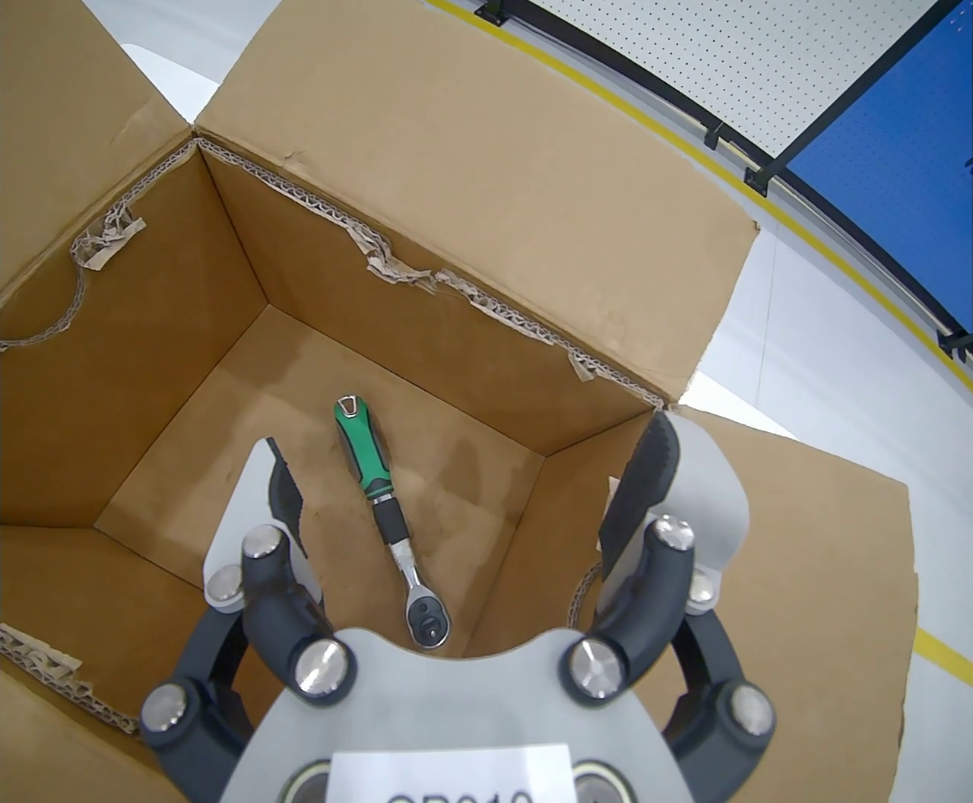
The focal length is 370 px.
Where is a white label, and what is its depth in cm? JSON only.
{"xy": [448, 776], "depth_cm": 4.7}
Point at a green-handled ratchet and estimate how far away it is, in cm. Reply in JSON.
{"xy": [384, 516], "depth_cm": 27.6}
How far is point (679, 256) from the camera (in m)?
0.198
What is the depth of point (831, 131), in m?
1.329
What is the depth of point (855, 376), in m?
1.444
